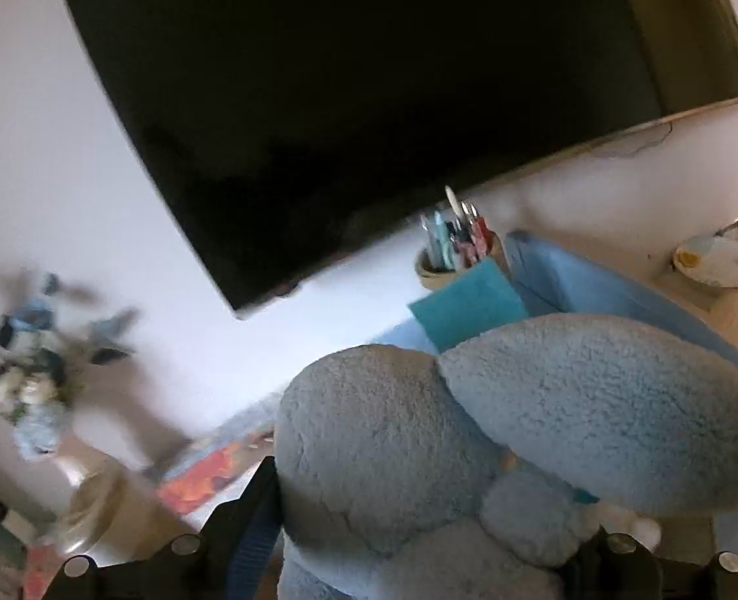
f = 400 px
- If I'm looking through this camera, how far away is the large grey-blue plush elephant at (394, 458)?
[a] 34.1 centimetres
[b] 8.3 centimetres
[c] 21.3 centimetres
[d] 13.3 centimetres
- b
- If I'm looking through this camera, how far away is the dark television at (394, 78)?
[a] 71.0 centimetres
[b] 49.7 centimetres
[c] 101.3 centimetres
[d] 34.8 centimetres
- d
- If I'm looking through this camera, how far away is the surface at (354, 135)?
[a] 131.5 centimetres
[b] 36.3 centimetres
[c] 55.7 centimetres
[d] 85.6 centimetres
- b
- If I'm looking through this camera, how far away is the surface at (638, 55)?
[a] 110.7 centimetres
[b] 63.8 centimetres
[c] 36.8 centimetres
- c
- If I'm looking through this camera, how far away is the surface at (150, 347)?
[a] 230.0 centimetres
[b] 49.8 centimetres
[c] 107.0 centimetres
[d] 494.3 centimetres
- b
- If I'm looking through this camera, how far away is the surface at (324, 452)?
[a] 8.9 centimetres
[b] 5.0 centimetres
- a
